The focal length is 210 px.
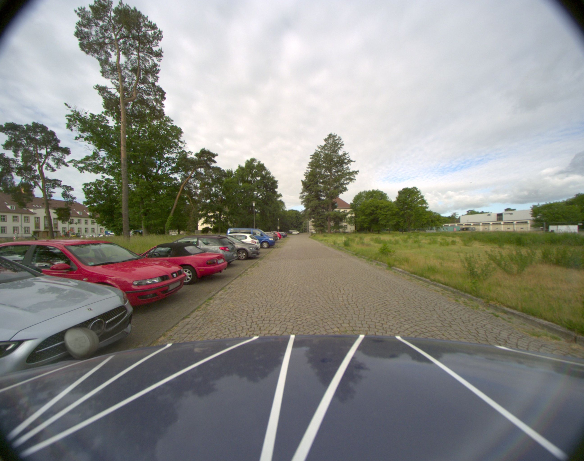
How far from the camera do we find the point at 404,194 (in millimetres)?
48092

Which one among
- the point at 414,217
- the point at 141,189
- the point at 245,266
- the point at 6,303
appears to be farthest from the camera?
the point at 414,217

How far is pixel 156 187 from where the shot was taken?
41.9 m

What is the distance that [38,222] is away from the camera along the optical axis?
76.3 metres

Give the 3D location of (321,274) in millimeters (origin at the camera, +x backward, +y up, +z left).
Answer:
(-7735, -1592, -1057)

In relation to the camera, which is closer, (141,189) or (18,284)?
(18,284)

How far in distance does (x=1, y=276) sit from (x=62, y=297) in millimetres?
743

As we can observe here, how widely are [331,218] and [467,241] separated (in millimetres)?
39215

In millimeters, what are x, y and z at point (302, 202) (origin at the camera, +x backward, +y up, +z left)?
(-65992, 9807, -3038)

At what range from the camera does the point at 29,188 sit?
3688cm

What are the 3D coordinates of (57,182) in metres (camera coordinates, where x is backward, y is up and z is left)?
(-38.85, 9.58, 44.65)

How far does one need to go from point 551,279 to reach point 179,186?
58568 millimetres

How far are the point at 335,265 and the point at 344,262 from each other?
1412mm

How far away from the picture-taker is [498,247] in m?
14.1

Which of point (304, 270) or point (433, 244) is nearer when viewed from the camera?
point (304, 270)

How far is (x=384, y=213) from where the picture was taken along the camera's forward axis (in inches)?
2316

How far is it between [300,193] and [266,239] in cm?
4720

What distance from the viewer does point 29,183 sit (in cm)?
3657

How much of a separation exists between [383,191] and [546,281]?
79.9m

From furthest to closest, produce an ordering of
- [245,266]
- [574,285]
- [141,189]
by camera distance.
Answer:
[141,189], [245,266], [574,285]

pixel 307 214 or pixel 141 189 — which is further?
pixel 307 214

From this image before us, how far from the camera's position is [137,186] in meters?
37.8

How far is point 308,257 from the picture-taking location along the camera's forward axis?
41.0 feet
